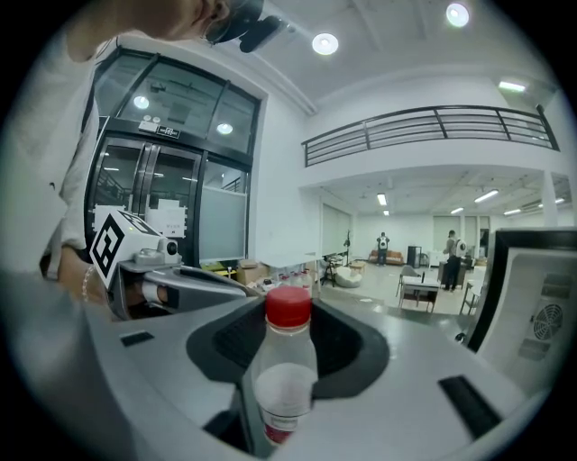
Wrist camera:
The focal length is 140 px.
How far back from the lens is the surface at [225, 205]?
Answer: Maybe 2296 mm.
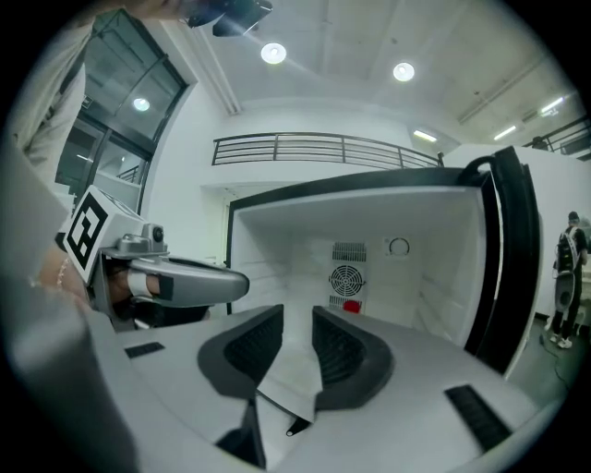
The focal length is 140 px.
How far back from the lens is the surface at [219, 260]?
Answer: Maybe 3761 mm.
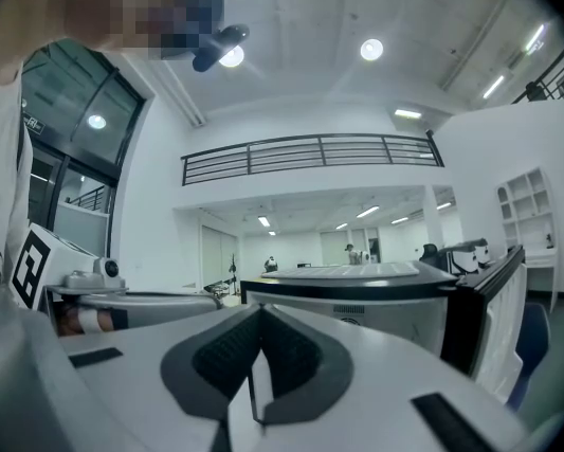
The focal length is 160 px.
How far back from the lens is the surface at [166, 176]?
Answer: Maybe 2710 mm.
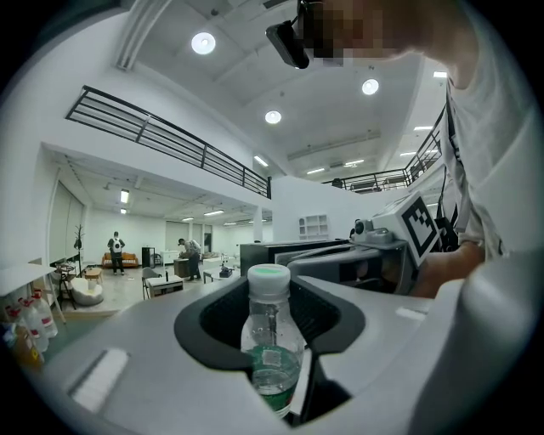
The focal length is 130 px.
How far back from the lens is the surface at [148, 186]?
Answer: Maybe 2475 mm.
